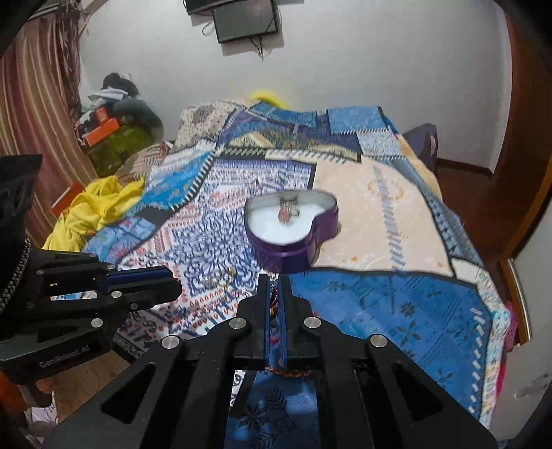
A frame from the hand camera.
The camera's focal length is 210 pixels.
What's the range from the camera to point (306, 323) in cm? 8.0 cm.
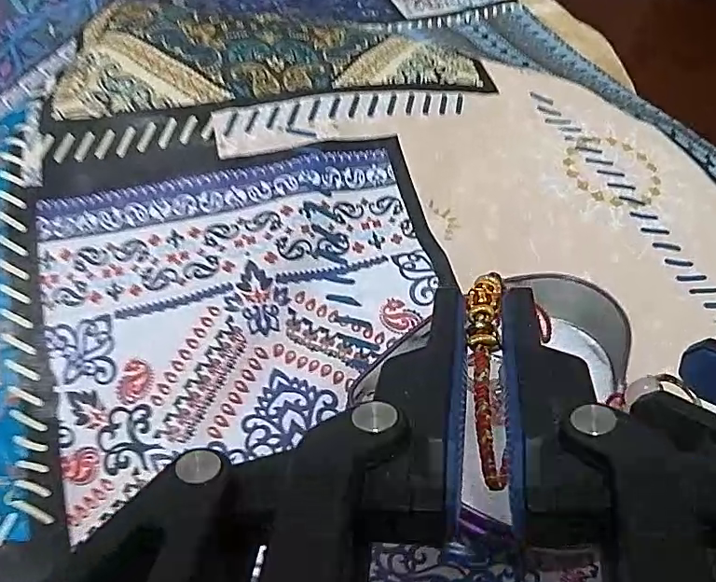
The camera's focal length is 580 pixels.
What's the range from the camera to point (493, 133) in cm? 28.4 cm.
